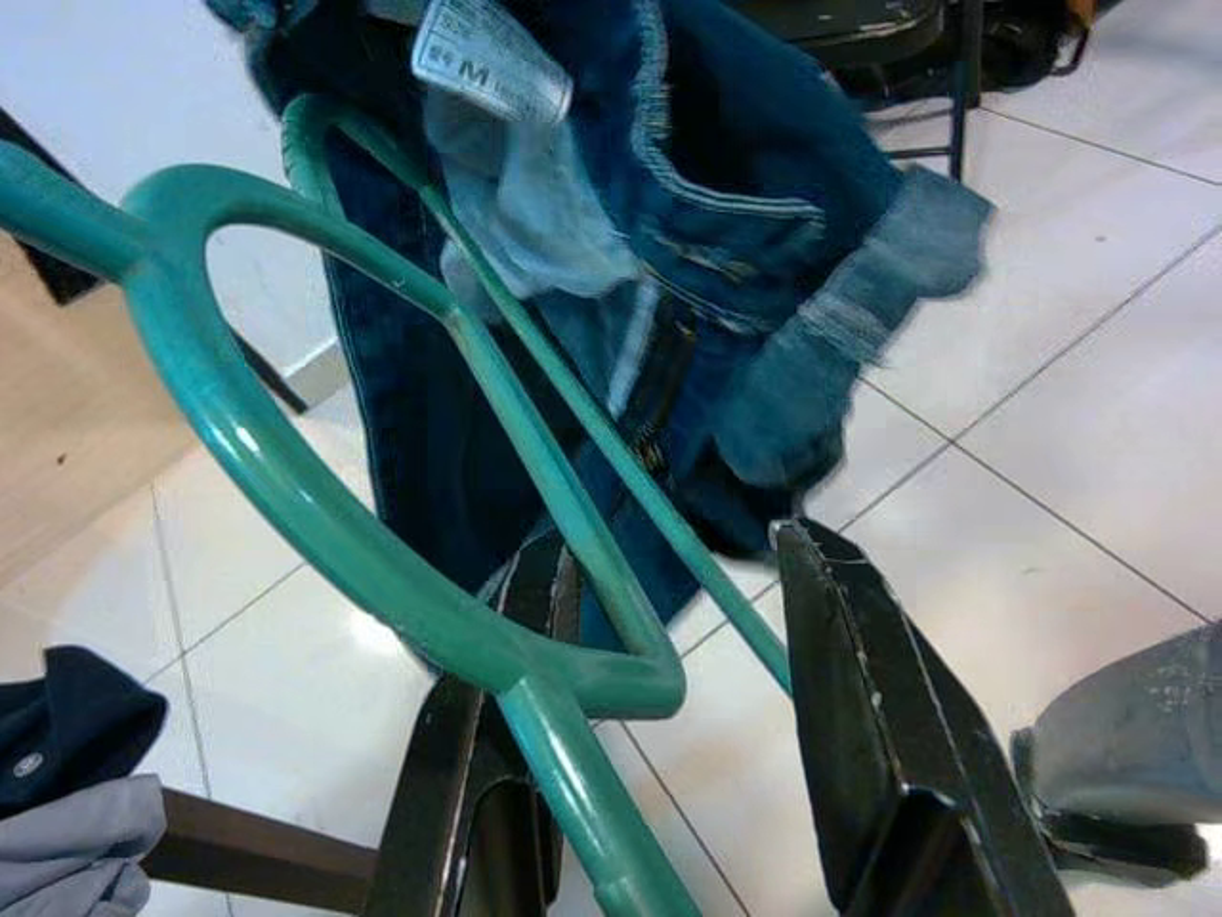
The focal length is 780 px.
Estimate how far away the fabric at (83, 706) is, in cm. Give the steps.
Actual size ≈ 6.9 cm
Opposite edges: (83, 648), (83, 788)
Apparent size = 788 - 648 = 140 px
Depth = focal length · actual size / apparent size = 780 · 6.9 / 140 = 38.4 cm
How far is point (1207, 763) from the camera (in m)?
0.391
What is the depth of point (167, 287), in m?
0.072
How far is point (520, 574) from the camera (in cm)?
9.6
